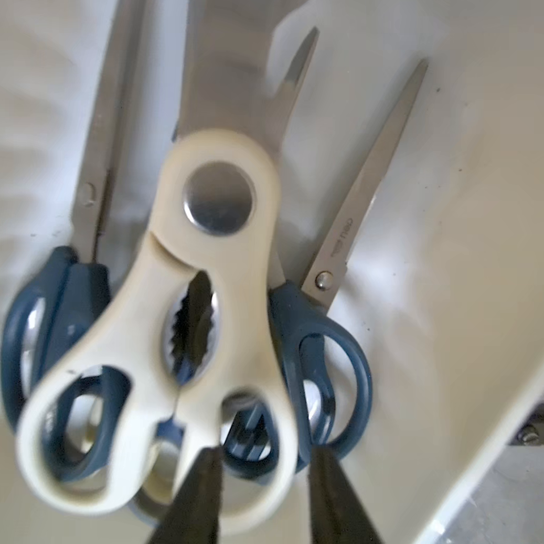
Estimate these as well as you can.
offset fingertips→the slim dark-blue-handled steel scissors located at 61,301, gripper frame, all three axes Left by 6.5 cm; up by 2.6 cm; forward by 3.6 cm
